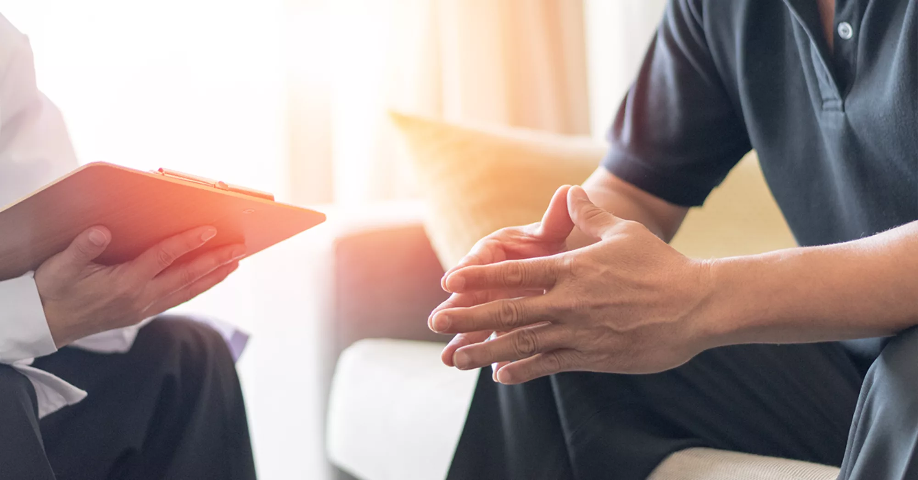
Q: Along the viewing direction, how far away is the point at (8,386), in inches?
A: Its depth is about 30.0 in.
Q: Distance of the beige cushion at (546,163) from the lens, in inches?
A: Approximately 45.4 in.
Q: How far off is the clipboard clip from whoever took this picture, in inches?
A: About 29.8 in.
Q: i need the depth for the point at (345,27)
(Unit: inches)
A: Its depth is about 61.7 in.
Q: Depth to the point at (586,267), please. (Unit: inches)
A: The depth is 26.6 in.
